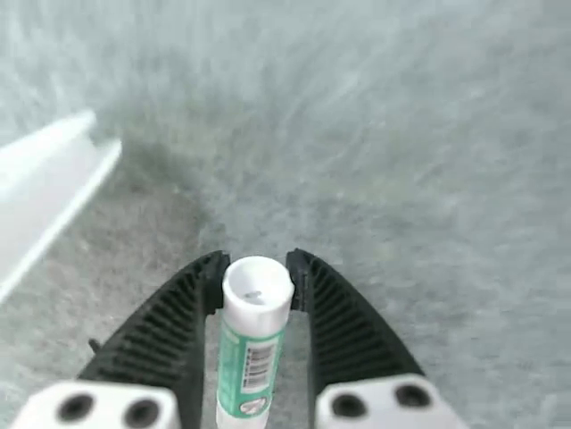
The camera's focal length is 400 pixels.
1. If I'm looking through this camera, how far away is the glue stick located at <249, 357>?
4.9 inches
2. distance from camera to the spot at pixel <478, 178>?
6.2 inches
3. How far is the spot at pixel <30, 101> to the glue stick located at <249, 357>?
5.2 inches
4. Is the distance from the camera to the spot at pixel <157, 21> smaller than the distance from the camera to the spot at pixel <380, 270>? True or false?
true
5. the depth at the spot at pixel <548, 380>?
7.2 inches
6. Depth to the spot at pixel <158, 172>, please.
6.6 inches
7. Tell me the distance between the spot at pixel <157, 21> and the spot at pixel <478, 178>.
5.3 inches
